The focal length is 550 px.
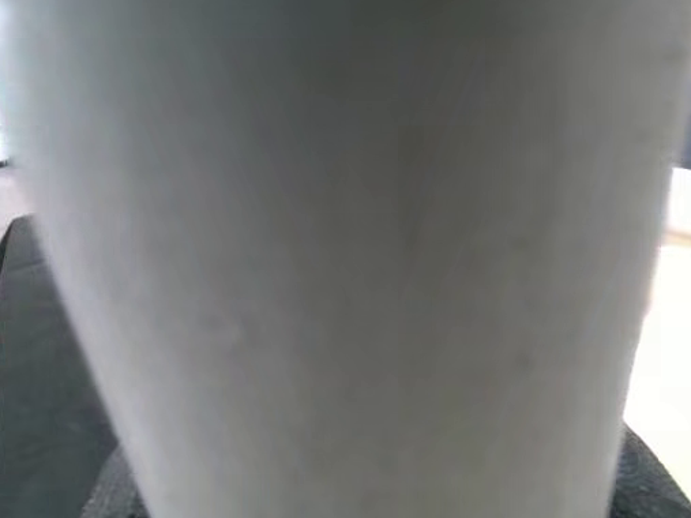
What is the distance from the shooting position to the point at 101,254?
49mm

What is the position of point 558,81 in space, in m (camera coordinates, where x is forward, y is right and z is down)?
(0.043, 0.016, -0.013)

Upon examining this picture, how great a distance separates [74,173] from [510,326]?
0.133ft

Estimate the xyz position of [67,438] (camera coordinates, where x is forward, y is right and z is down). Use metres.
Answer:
(0.324, -0.172, 0.111)

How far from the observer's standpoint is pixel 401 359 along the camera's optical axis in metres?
0.049

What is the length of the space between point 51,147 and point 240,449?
3.3 centimetres

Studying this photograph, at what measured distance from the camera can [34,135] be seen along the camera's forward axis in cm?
4.6

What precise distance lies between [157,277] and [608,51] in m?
0.041

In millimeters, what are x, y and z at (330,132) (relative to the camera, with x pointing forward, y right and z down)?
(42, -1, -10)

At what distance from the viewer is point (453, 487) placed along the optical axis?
5.5 cm

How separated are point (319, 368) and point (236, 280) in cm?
1.1

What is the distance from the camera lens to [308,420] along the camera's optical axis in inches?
2.03

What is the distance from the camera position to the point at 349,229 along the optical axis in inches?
1.77

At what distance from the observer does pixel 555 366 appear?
5.2cm

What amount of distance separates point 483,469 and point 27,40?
2.22 inches

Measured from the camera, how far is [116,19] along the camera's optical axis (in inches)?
1.58

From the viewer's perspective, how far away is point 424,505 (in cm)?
5.6

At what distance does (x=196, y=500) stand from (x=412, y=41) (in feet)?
0.166
